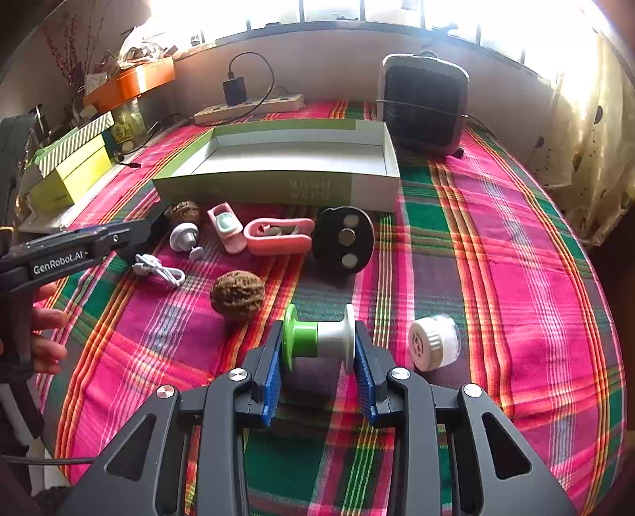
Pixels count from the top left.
If a radar at the camera scanned the scene, which of the spool at (303, 339) or the black disc at (342, 235) would give the shorter echo delay?
The spool.
Numbering them 1 and 2 from the right in this photo, which gets number 1, the black disc at (342, 235) or the walnut at (237, 294)?
The black disc.
The cloth at (475, 244) lands on which side, left or right, if the image is flipped side-to-side?
Left.
Which half of the photo should I crop off to keep the part of the cloth at (475, 244), right or left?
Left.
